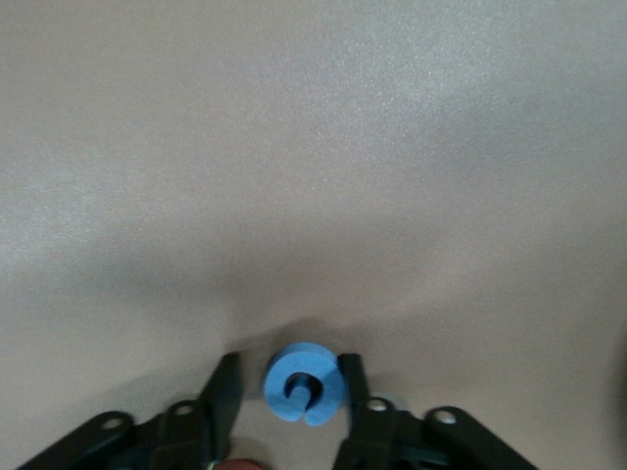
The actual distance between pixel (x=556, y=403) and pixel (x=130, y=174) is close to 7.7 in.
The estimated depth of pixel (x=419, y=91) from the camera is 5.5 in.
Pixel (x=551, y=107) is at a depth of 5.5 in.
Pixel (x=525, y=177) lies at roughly 5.7 in from the camera.
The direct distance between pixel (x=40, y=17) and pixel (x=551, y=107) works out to 7.5 in.
